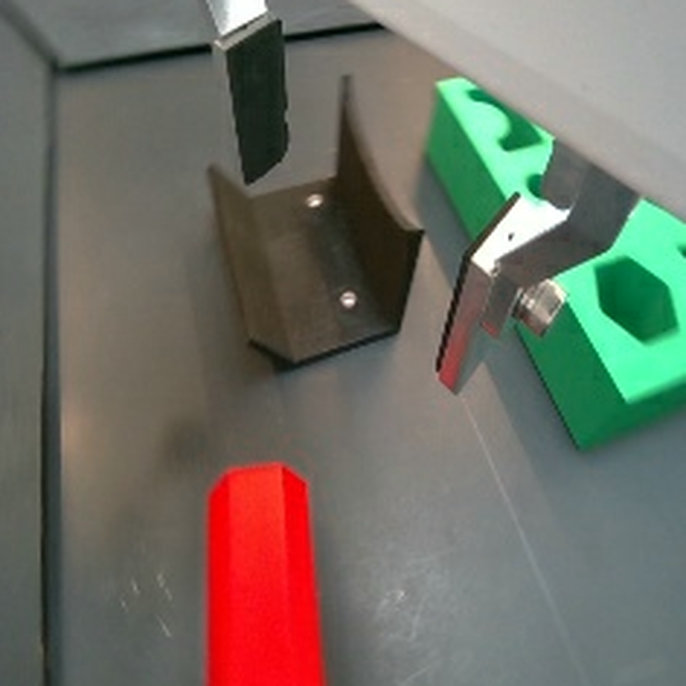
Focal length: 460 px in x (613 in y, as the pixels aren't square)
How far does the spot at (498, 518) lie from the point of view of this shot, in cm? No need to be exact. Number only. 26
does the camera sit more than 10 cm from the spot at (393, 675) Yep.
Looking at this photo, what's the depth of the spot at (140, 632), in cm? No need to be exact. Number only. 22
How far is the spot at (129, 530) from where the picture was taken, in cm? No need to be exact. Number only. 24
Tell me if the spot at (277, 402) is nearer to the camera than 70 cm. Yep.
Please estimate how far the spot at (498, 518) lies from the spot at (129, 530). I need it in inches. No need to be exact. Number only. 8
